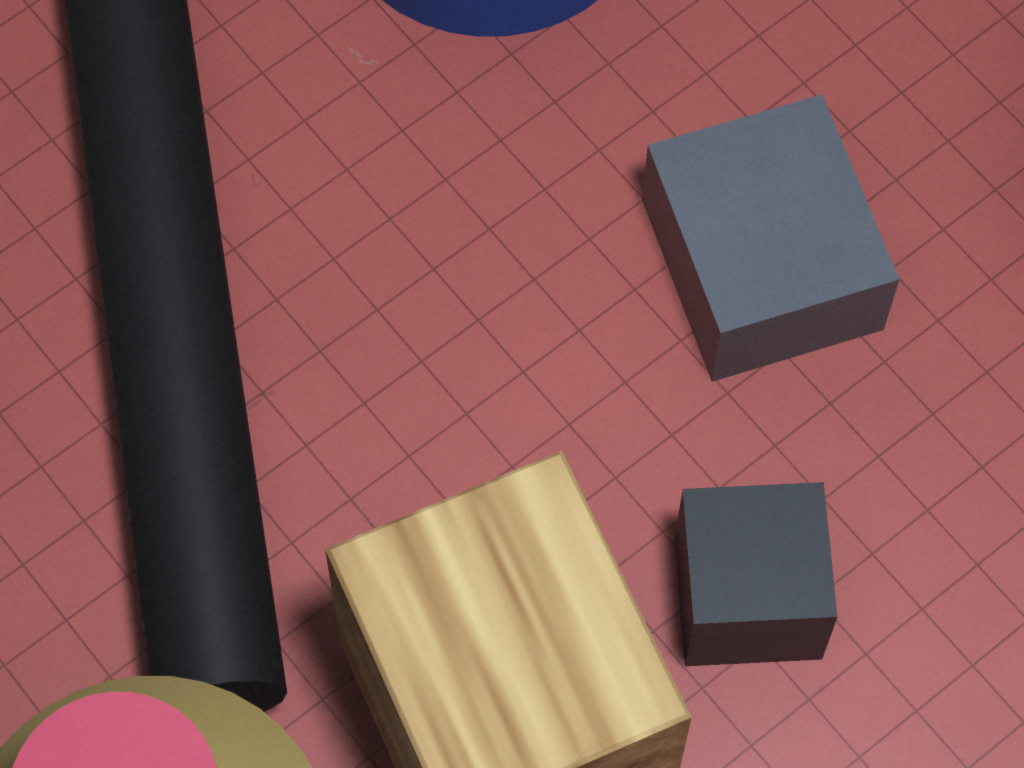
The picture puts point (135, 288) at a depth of fifty-five centimetres.
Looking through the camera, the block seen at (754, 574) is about fifty-two centimetres away.
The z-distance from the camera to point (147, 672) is fifty-four centimetres.
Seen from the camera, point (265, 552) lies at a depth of fifty-four centimetres.
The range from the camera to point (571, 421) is fifty-six centimetres.
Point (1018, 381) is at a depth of fifty-seven centimetres.
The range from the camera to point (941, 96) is fifty-nine centimetres.
